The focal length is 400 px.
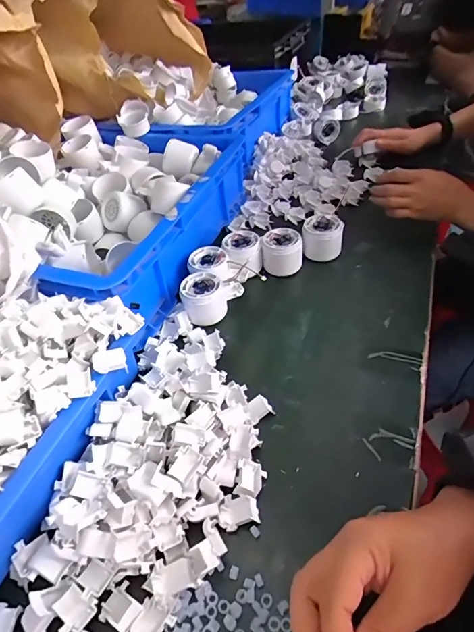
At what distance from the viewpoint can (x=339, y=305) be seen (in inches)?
21.64

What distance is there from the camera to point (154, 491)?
1.106 feet

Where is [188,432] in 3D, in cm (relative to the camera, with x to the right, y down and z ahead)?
(-4.6, 11.0, 38.0)

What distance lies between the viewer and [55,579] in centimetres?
32.7

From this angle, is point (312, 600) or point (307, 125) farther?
point (307, 125)

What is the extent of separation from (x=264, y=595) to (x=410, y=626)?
0.390ft

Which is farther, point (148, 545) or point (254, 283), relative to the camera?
point (254, 283)

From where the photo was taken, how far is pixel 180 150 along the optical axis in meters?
0.661

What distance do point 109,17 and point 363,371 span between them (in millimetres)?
1081

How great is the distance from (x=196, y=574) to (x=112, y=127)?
0.740 m

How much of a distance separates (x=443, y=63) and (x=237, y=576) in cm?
143.3

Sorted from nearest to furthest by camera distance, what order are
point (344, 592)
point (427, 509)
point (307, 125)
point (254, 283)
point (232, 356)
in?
point (344, 592)
point (427, 509)
point (232, 356)
point (254, 283)
point (307, 125)

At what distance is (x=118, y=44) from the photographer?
105.9cm

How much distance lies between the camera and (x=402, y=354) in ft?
1.547

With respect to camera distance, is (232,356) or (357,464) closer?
(357,464)

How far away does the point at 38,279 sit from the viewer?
45.0 cm

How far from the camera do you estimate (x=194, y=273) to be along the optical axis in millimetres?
545

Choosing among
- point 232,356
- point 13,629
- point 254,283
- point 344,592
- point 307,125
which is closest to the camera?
point 344,592

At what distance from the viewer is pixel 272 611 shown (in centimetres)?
30.4

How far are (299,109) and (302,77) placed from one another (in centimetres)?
22.4

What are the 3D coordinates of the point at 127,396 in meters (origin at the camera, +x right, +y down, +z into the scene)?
(-0.112, 0.083, 0.412)

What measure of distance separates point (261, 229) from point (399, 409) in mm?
398

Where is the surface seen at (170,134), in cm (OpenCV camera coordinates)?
(-12.1, -33.0, 73.1)
